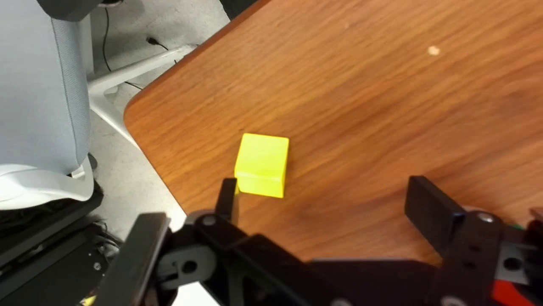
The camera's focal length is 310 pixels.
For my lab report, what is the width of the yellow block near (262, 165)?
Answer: 31 millimeters
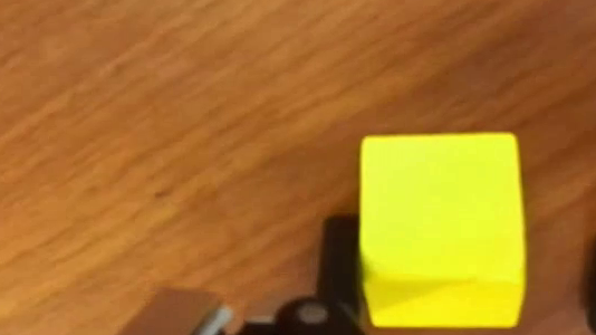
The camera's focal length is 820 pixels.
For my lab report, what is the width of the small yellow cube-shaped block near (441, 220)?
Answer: 29 millimeters
